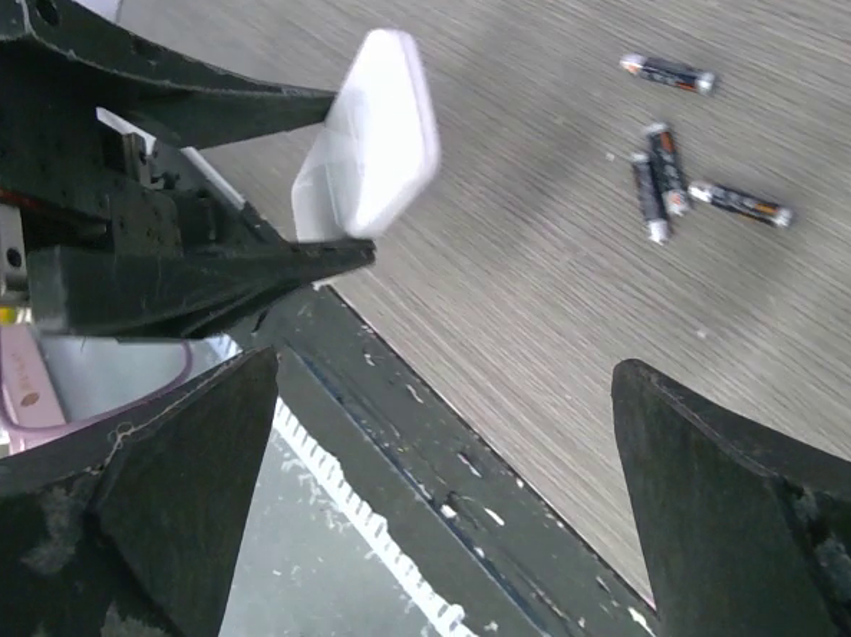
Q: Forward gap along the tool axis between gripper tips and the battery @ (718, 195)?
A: Looks like 12.2 cm.
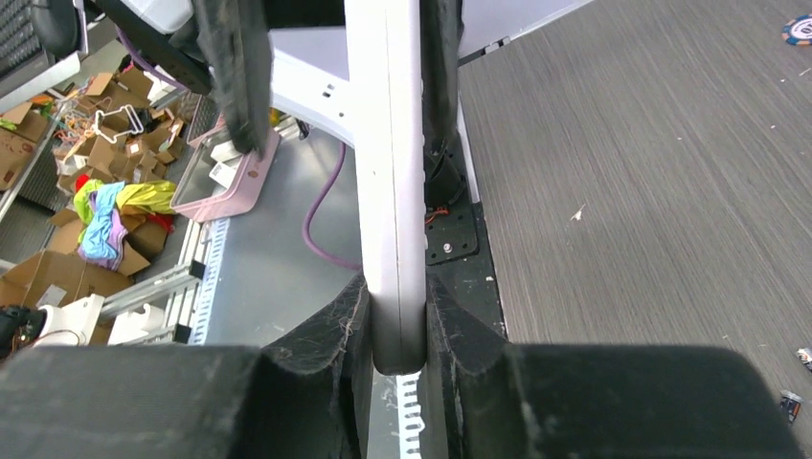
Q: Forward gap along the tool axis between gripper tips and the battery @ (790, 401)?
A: Looks like 1.1 cm.
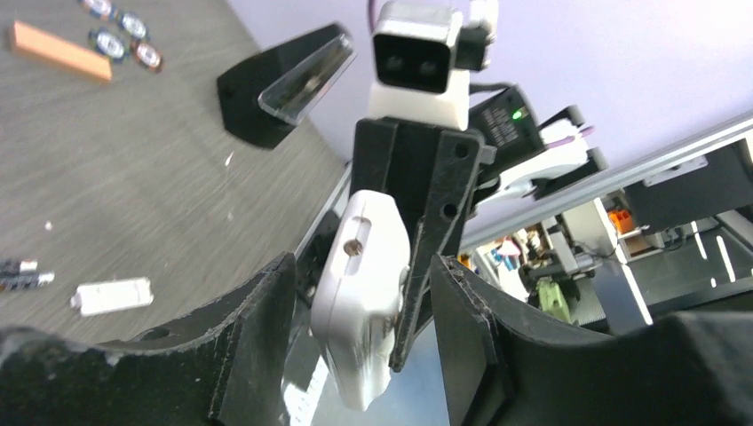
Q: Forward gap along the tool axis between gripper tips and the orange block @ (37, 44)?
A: Looks like 25.5 cm.
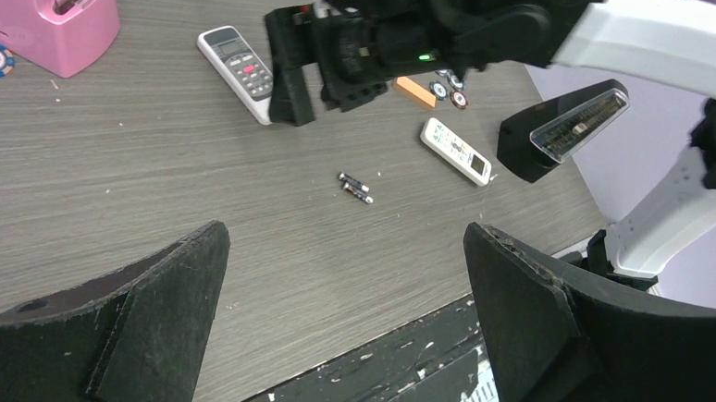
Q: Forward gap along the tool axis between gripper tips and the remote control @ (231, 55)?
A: Looks like 34.3 cm.
